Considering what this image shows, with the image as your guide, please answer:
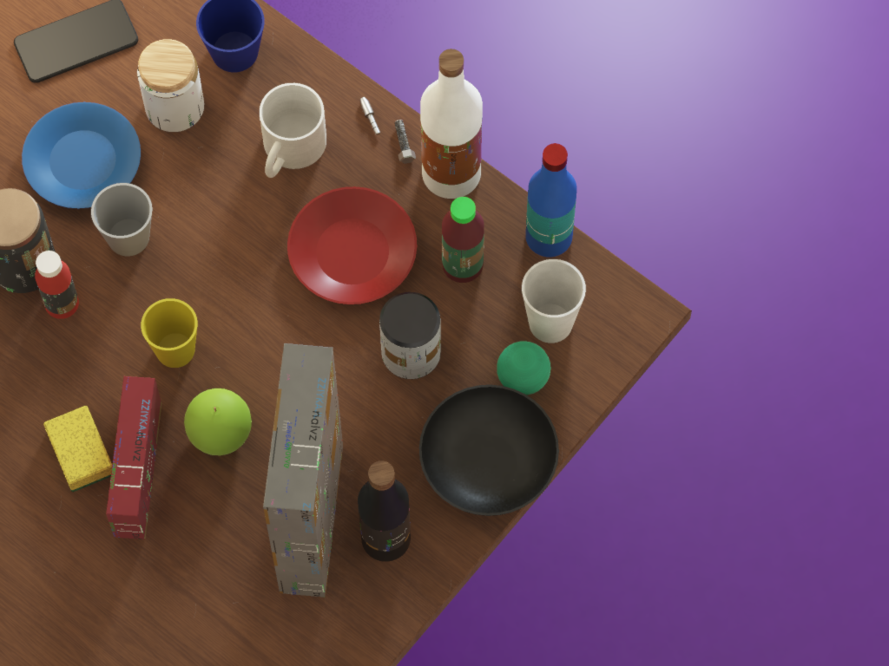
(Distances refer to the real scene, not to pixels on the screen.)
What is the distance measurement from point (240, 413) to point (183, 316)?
0.154m

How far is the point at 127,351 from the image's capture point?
3.468 meters

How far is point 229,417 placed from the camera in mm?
3355

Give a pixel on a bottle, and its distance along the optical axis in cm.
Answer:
(55,285), 339.9 cm

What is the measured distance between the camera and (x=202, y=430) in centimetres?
335.4

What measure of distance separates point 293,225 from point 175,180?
0.570 ft

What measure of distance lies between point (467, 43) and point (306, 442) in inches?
62.42

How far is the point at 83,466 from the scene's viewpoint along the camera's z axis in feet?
11.069

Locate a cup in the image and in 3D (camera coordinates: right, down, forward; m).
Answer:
(123,218), at (-0.409, -0.147, 3.531)

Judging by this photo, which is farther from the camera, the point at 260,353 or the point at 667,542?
the point at 667,542

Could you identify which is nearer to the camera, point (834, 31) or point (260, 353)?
point (260, 353)

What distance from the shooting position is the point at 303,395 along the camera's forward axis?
3104 millimetres

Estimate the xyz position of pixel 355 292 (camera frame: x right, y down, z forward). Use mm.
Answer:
(-112, -51, 3485)

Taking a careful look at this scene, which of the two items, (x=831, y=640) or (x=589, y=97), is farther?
(x=589, y=97)

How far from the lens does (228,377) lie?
11.330ft

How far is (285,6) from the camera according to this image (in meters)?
4.567

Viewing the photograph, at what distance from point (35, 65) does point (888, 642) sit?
1.539 metres

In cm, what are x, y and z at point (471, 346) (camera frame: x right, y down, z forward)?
(3.4, 1.7, 346.9)

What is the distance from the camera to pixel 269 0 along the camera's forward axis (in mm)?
4571
